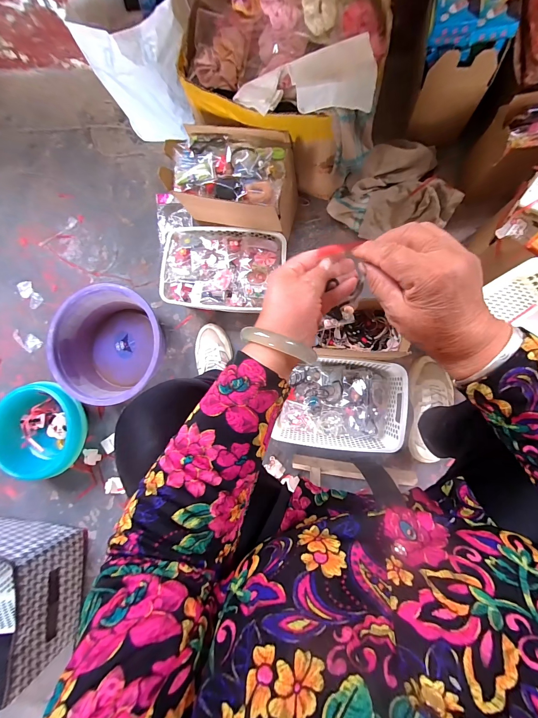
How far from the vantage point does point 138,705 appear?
0.534 ft

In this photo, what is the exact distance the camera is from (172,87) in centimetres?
70.1

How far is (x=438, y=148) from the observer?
0.74 m

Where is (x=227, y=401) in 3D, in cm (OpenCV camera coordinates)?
(-3.6, 3.6, 25.9)

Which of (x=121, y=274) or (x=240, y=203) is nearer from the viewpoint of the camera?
(x=240, y=203)

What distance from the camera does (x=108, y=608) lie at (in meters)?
0.22

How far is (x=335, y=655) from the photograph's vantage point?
0.17 metres

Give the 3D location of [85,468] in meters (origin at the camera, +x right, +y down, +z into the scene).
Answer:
(-0.507, 0.301, 0.828)

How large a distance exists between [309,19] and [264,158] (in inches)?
10.26

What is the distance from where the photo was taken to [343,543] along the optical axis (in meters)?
0.24

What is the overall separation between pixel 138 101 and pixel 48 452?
958 mm

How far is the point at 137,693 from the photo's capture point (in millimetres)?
167

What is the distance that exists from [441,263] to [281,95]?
0.54 meters

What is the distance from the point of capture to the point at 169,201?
828mm

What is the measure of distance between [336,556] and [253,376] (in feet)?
0.51

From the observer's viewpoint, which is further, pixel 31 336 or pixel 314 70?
pixel 31 336

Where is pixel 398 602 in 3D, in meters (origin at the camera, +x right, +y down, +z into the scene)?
(0.083, 0.157, 0.193)

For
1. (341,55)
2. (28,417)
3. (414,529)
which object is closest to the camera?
(414,529)

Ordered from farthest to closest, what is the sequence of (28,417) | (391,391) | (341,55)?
(28,417) > (391,391) > (341,55)

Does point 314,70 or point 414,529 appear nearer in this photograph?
point 414,529

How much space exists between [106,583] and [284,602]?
5.44 inches

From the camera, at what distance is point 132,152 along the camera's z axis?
2.872ft

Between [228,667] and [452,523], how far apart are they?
206mm
